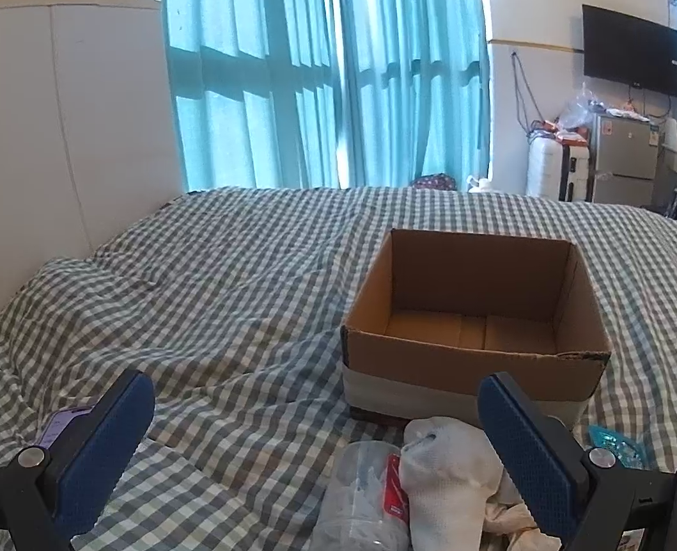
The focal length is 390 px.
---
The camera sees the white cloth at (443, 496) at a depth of 8.3 inches.
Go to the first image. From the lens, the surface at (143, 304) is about 19.9 inches away.
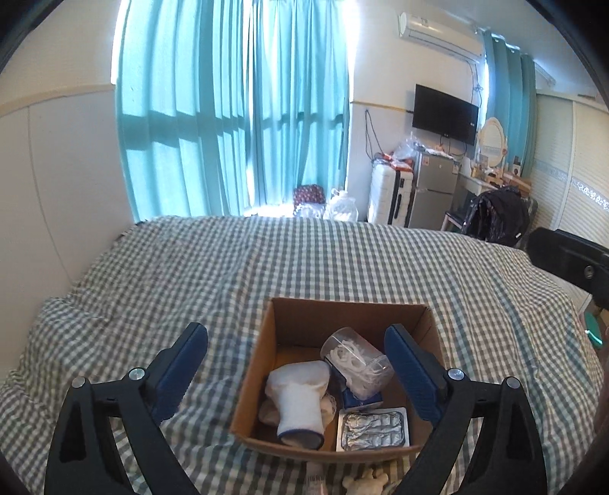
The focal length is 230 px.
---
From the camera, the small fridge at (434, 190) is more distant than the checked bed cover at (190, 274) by 46.5 inches.
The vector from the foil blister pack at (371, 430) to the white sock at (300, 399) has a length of 4.7 inches.
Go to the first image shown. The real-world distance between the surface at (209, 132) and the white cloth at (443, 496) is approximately 46.9 inches.
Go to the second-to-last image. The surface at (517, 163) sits 84.5 inches from the camera.
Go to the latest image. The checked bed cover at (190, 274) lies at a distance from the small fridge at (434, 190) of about 76.2 inches.
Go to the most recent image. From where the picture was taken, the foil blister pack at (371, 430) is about 9.3 inches away.
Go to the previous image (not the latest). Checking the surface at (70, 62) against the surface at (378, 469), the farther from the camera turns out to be the surface at (70, 62).
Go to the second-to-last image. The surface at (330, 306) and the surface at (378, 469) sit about 10.1 inches from each other.
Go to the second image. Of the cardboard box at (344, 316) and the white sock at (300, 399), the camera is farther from the cardboard box.
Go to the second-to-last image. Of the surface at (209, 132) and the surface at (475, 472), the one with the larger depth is the surface at (209, 132).
